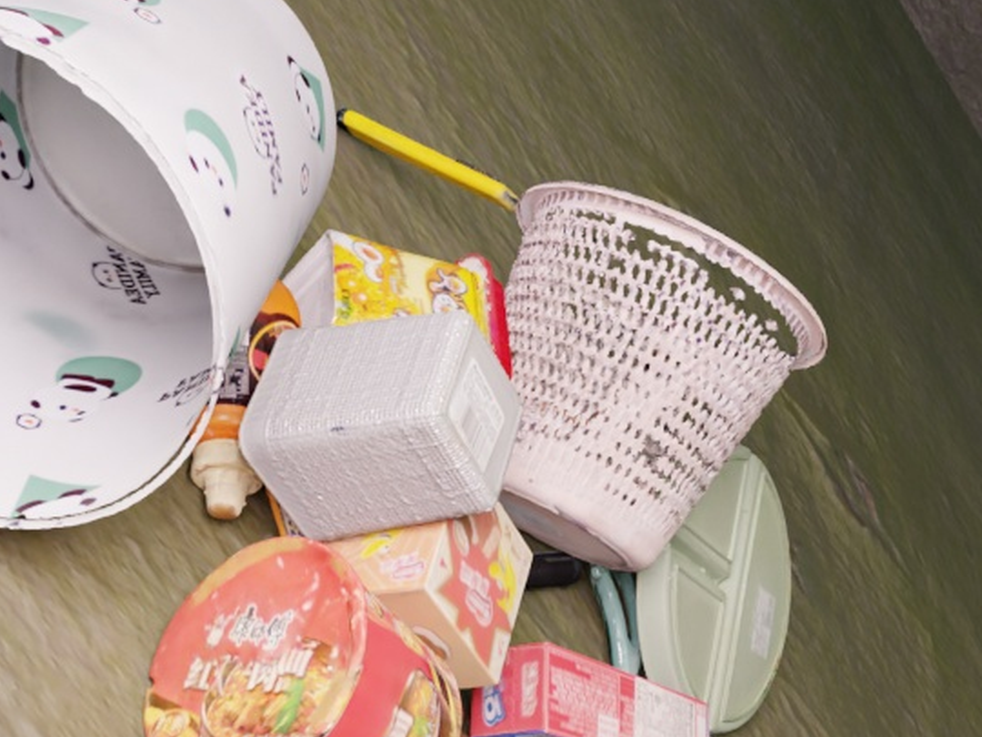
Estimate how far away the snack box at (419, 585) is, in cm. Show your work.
Opposite edges: (357, 536), (495, 684)
True size: about 11.2 cm
Size in pixels = sqrt((495 - 357)^2 + (684 - 536)^2) = 202 px
Focal length: about 1670 px
Distance = focal length * true size / size in pixels = 1670 * 11.2 / 202 = 92.6 cm
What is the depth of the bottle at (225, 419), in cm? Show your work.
Opposite edges: (279, 282), (222, 521)
True size: about 13.9 cm
Size in pixels = sqrt((279 - 222)^2 + (521 - 282)^2) = 246 px
Distance = focal length * true size / size in pixels = 1670 * 13.9 / 246 = 94.4 cm
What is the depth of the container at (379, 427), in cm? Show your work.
Opposite edges: (241, 427), (518, 427)
True size: about 14.4 cm
Size in pixels = 518 - 241 = 277 px
Distance = focal length * true size / size in pixels = 1670 * 14.4 / 277 = 86.8 cm
